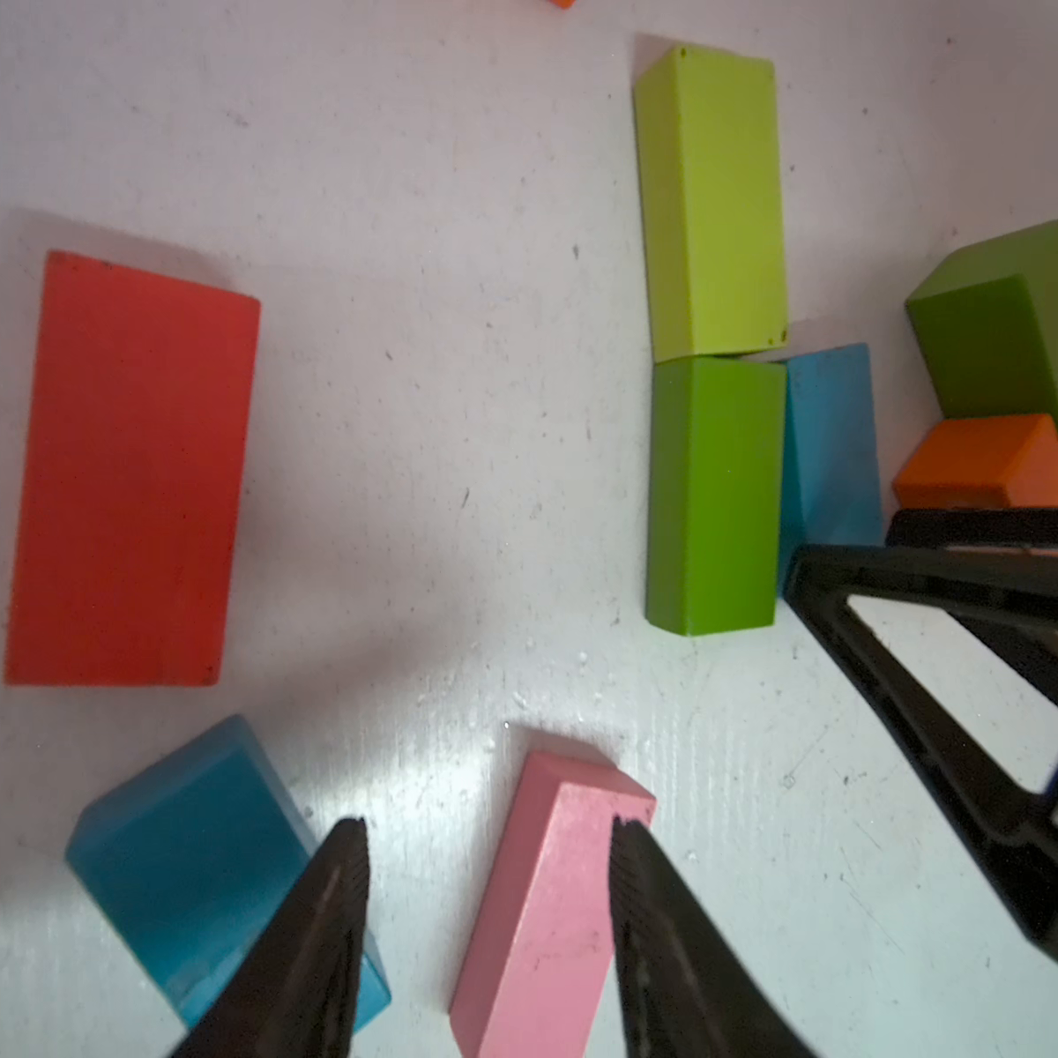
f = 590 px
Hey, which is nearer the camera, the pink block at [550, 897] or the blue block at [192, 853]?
The blue block.
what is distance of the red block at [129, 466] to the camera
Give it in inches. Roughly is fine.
About 4 in.
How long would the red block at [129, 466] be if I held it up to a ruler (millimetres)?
About 60 mm.
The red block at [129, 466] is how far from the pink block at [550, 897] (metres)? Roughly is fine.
About 0.11 m.
